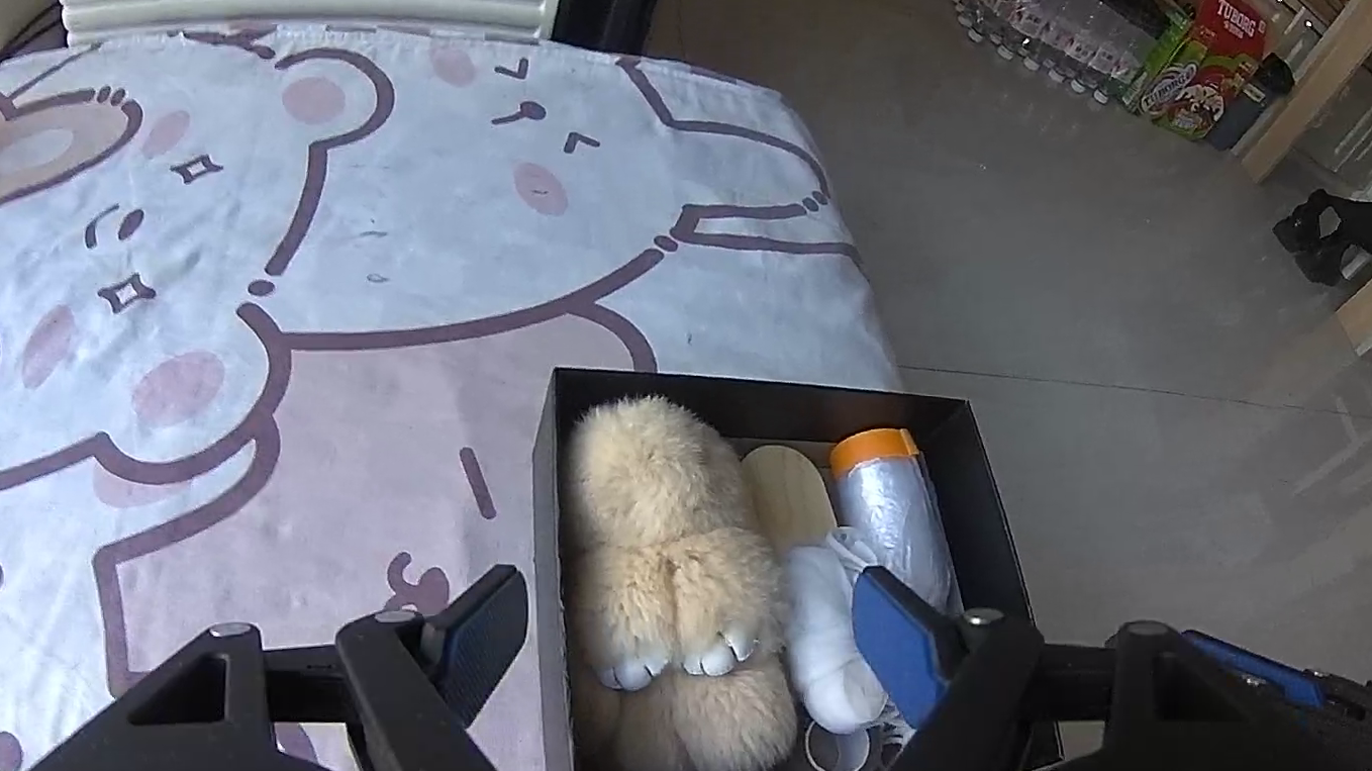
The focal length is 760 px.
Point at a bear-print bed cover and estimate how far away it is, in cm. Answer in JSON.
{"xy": [235, 309], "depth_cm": 33.5}
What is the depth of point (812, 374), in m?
0.42
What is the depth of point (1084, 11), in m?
1.11
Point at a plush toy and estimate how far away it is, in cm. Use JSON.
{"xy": [673, 583], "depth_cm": 25.4}
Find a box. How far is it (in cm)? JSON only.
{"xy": [807, 418], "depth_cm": 34.3}
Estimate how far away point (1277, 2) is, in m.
1.28
